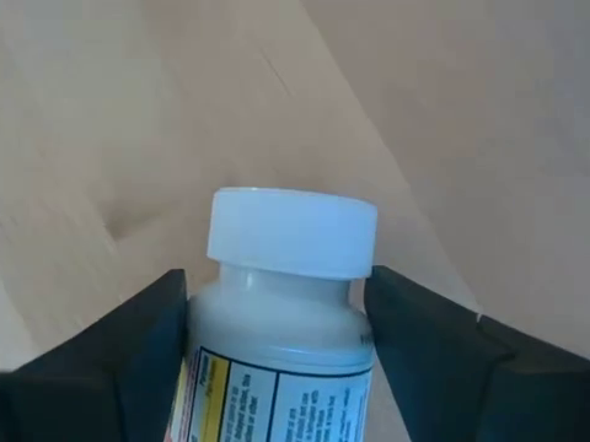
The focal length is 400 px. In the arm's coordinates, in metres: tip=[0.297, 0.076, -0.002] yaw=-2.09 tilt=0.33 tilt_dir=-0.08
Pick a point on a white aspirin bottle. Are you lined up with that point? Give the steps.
White aspirin bottle: pixel (283, 308)
Going straight down, the gripper lands at: (277, 289)
Offset right in the image ~ 0.003 m
Offset up in the image ~ 0.001 m
Image right, in the arm's axes = (cos(yaw), sin(yaw)) = (cos(-2.09), sin(-2.09)) = (-0.496, -0.868)
Image up, in the arm's axes = (-sin(yaw), cos(yaw)) = (0.868, -0.496)
Move = offset right * image right + offset up * image up = 0.003 * (-0.496, -0.868) + 0.001 * (0.868, -0.496) = (-0.001, -0.003) m
Target = tip + move = (0.297, 0.076) + (-0.001, -0.003) = (0.296, 0.073) m
Distance to move = sqrt((-0.001)**2 + (-0.003)**2) = 0.003 m
Lined up (within 0.02 m)? 0.003 < 0.02, so yes
